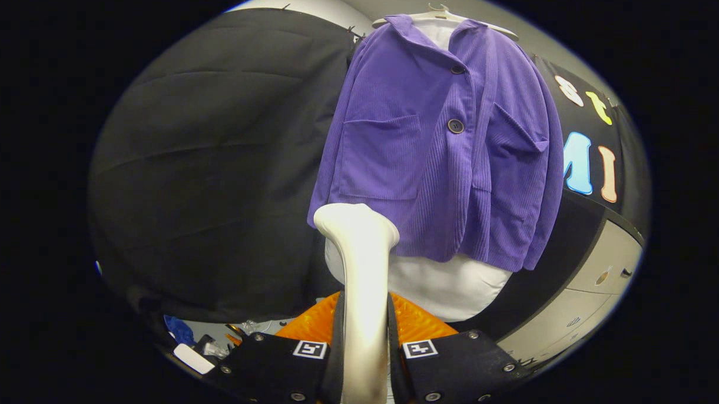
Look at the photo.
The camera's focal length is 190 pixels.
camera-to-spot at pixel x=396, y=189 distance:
0.256 m.
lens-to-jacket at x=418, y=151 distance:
0.241 m.
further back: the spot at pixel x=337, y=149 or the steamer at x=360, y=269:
The spot at pixel x=337, y=149.
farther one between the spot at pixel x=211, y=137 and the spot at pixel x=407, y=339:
The spot at pixel x=211, y=137.
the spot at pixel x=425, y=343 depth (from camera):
0.061 m.
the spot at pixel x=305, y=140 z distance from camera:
0.782 m.
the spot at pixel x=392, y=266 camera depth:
0.266 m.
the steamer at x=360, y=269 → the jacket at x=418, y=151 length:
0.188 m.
